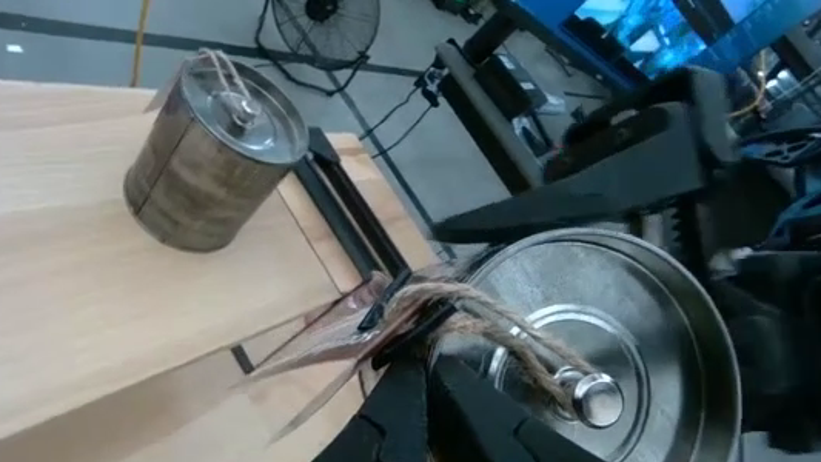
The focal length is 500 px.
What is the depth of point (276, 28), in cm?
248.6
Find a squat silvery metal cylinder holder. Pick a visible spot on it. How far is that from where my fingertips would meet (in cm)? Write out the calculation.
Where the fingertips would meet: at (421, 370), depth ≈ 11.0 cm
Squat silvery metal cylinder holder: at (228, 139), depth ≈ 25.0 cm
Ahead = object depth - fingertip depth = 25.0 - 11.0 = 14.0 cm
Right of the fingertips ≈ -8.4 cm
Down from the fingertips ≈ -9.1 cm
Distance = √(ahead² + right² + down²) = √(14.0² + (-8.4)² + (-9.1)²) = 18.7 cm
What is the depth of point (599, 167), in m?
0.15
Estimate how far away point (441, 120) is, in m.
3.16
